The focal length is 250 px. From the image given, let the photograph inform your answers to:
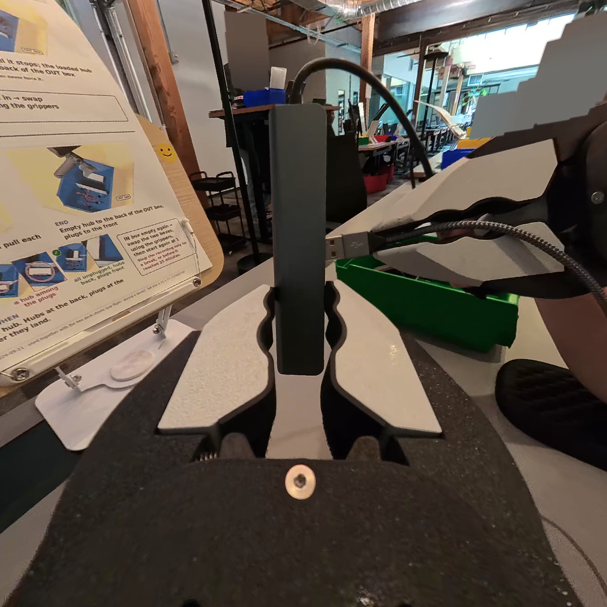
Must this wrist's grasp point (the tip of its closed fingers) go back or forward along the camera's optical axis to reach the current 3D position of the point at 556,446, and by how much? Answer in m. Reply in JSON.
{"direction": "forward", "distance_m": 0.134}

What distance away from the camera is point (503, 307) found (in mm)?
338

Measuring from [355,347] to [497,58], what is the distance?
24.813ft

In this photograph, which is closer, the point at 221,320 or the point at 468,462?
the point at 468,462

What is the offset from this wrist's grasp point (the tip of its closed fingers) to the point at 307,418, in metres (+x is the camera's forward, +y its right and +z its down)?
(0.184, 0.006, 0.156)

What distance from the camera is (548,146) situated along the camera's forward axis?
4.85 inches

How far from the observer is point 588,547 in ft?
0.704

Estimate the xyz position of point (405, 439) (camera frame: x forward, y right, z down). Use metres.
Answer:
(0.061, 0.024, 0.033)

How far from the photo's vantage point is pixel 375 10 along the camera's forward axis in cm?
445.8

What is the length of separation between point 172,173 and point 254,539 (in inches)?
16.52

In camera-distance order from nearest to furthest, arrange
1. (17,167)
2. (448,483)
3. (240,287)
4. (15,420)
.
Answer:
(448,483) → (17,167) → (15,420) → (240,287)

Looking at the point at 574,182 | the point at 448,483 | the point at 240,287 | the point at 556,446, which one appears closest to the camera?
the point at 448,483

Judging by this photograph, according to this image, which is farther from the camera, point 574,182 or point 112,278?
point 112,278

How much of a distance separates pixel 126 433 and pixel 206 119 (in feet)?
19.563

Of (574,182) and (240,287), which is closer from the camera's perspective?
(574,182)

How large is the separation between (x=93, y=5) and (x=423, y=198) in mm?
5192

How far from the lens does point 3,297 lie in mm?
233

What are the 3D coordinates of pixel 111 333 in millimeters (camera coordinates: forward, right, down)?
(281, -212, 33)

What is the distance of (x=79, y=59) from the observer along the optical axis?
0.287 metres

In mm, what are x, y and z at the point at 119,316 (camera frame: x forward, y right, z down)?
(296, -214, 16)

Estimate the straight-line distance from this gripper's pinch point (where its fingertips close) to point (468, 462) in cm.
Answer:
10.5

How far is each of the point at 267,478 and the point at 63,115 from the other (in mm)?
402

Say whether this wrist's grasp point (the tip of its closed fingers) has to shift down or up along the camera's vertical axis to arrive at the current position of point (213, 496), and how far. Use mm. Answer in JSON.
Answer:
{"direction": "down", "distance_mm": 44}

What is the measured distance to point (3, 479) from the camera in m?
0.288

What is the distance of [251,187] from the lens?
2712 mm

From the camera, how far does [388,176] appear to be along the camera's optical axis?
4879 millimetres
